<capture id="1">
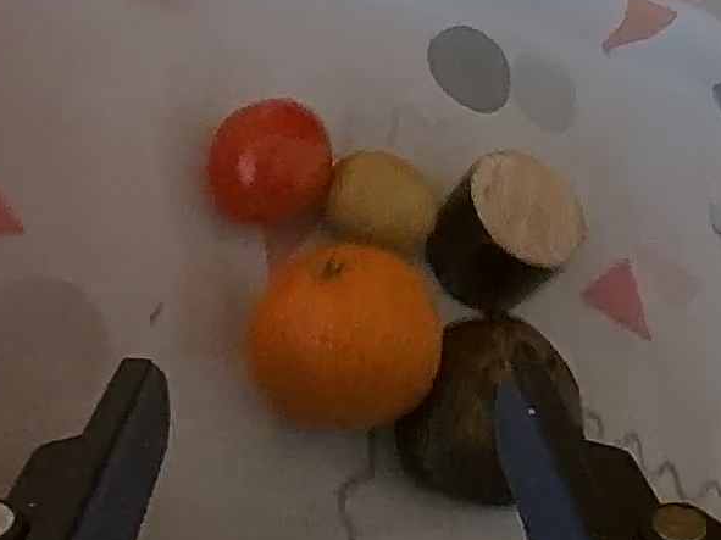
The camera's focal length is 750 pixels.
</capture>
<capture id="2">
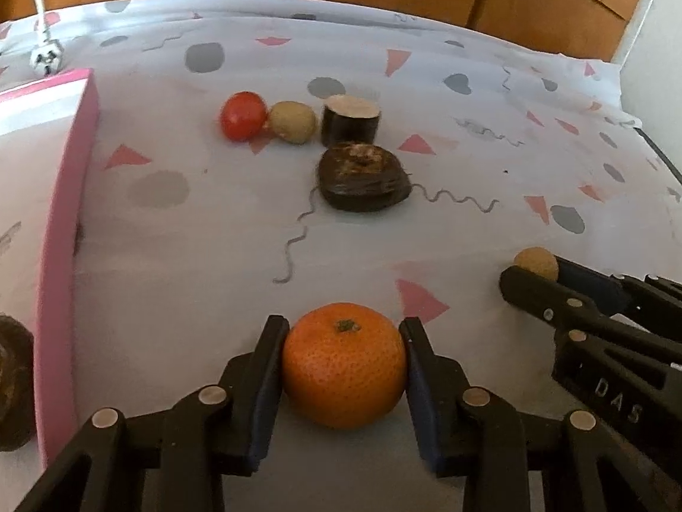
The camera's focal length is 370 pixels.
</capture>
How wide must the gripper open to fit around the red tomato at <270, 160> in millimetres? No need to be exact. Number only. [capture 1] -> 29
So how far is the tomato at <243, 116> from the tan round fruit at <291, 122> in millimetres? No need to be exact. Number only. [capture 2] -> 27
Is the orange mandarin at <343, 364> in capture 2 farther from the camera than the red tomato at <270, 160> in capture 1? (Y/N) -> N
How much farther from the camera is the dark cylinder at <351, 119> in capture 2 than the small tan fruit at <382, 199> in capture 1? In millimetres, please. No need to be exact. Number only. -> 26
